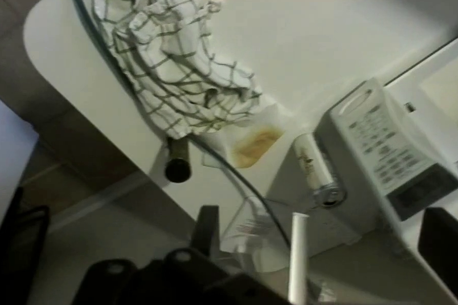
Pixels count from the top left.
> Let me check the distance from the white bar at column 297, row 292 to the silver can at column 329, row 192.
0.181 m
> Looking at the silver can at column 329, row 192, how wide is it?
0.048 m
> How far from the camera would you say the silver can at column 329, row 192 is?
0.614 m
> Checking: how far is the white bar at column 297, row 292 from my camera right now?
0.644 m
